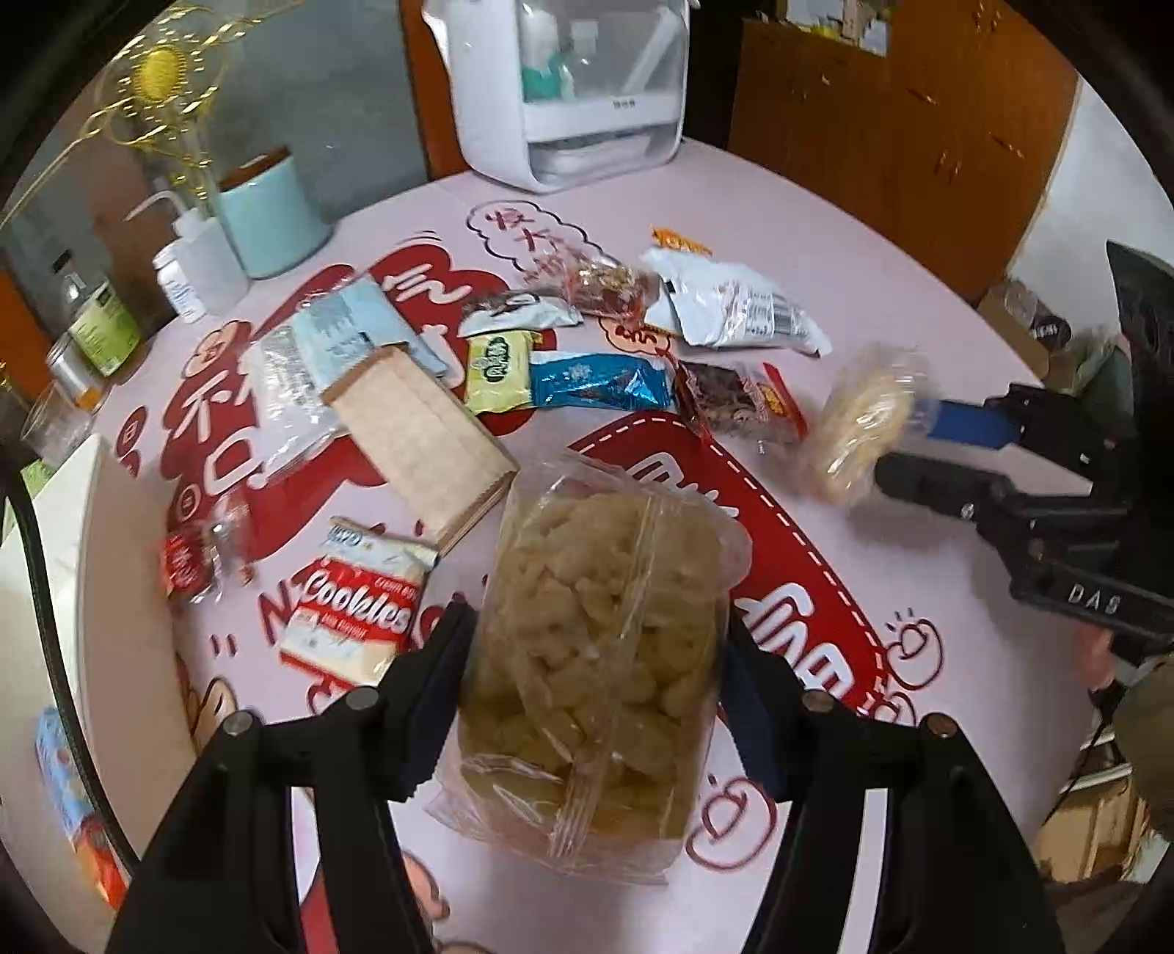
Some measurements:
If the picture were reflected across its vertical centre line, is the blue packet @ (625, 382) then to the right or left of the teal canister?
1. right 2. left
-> 2
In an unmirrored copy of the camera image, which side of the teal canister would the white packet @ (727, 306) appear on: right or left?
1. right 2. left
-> 1
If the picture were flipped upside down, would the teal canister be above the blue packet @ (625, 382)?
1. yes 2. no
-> 2
